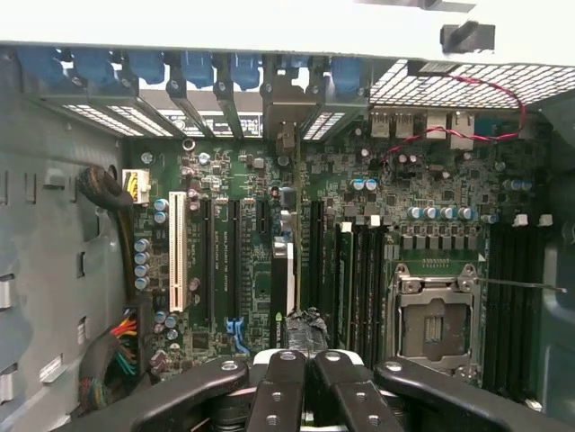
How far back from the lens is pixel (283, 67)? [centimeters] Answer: 15.3 cm
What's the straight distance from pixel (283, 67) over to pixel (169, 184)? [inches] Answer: 5.7 in
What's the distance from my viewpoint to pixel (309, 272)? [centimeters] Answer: 26.8 cm
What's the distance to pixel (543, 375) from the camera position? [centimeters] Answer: 28.2 cm
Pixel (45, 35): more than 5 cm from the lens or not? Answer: yes
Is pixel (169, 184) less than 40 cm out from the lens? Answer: yes
